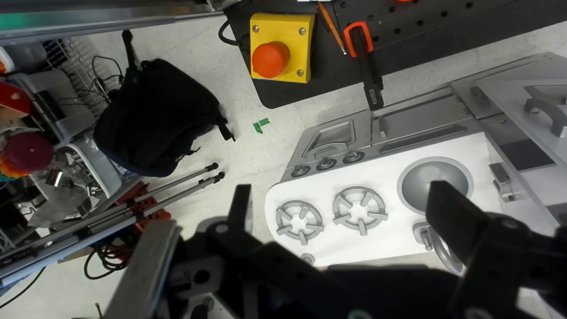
### Let me know whether point (395, 103) is farther from the camera than 200 cm. Answer yes or no.
No

### Give an estimate of the distance between point (344, 71) and the door located at (516, 102). A rough figure will do.
38 cm

### So how far away from us is the door located at (516, 102) in this picture? A rough figure will do.
60 cm

### What's the additional depth of point (304, 219) compared with point (344, 71)? A rough figure will do.
47 cm

### What's the camera's distance to point (71, 272)? A rough figure will do.
230 cm

### camera to point (65, 173) distance pls
A rough figure will do.
141 cm

### hey which is further back, point (238, 138) or point (511, 270)
Point (238, 138)

### dist point (238, 138) to point (71, 272)? A rough figure will do.
180 cm

